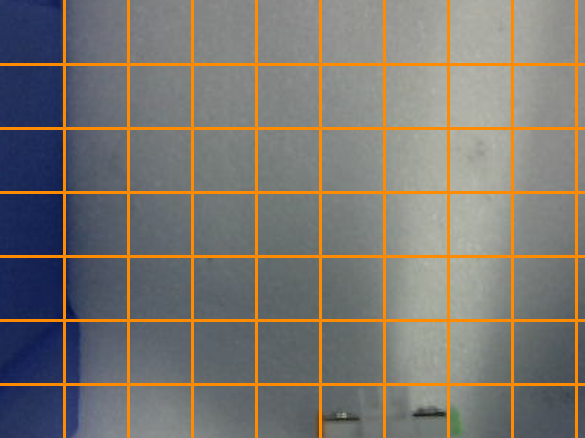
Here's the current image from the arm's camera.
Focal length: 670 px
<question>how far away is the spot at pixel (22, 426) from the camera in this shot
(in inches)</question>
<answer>About 6.4 in</answer>
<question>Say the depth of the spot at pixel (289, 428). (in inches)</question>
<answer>About 7.6 in</answer>
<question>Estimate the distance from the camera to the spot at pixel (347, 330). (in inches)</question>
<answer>About 7.2 in</answer>
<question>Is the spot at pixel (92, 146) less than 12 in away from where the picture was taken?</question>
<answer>Yes</answer>
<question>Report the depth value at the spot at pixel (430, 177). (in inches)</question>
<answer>About 6.8 in</answer>
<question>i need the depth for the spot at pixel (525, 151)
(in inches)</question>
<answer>About 6.6 in</answer>
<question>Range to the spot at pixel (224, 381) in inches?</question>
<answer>About 7.5 in</answer>
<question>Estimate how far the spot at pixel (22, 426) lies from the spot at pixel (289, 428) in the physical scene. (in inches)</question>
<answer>About 2.8 in</answer>
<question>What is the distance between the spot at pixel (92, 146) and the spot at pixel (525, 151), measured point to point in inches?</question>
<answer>About 4.4 in</answer>
